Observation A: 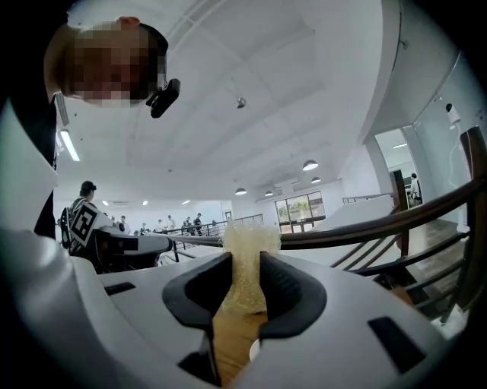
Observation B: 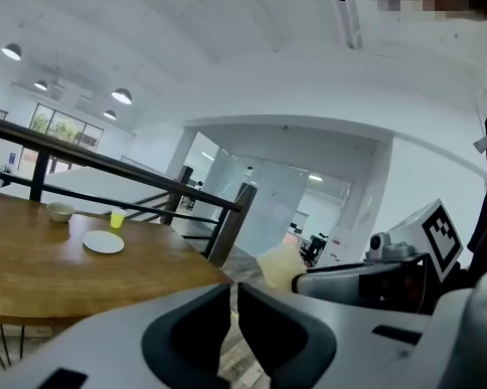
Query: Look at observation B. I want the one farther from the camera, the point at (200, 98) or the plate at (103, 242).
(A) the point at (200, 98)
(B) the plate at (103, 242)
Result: A
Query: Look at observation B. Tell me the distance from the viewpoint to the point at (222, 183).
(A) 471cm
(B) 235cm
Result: A
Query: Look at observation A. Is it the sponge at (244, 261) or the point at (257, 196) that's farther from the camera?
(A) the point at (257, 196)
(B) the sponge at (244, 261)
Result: A
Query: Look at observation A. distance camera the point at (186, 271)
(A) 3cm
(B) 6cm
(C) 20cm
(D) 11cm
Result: B
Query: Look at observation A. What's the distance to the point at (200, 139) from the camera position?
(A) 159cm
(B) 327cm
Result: B
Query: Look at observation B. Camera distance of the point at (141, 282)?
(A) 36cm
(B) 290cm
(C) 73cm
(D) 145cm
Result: A
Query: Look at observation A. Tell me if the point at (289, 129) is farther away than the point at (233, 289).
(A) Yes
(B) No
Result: A
